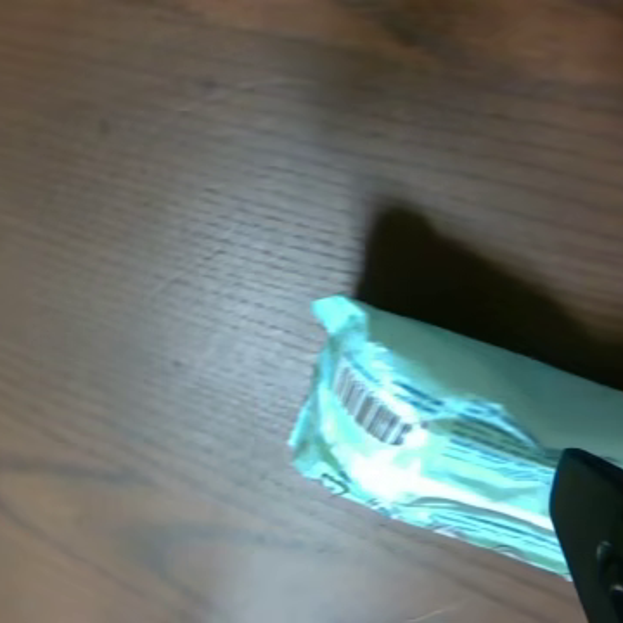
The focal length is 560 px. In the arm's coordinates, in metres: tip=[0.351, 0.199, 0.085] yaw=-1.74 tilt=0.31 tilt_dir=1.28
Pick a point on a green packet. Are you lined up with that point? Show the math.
Green packet: at (440, 421)
Spot straight below the gripper: (322, 350)
Error right in the image ≈ 0.031 m
Error up in the image ≈ -0.010 m
Image right, in the arm's axes = (cos(yaw), sin(yaw)) = (cos(-1.74), sin(-1.74)) = (-0.168, -0.986)
Image up, in the arm's axes = (-sin(yaw), cos(yaw)) = (0.986, -0.168)
Move = error right × image right + error up × image up = 0.031 × (-0.168, -0.986) + (-0.010) × (0.986, -0.168) = (-0.015, -0.029) m
Goal = tip + move = (0.351, 0.199) + (-0.015, -0.029) = (0.336, 0.170) m
Distance to move = √((-0.015)² + (-0.029)²) = 0.033 m
Lined up (within 0.02 m)? 0.033 ≥ 0.02, so no
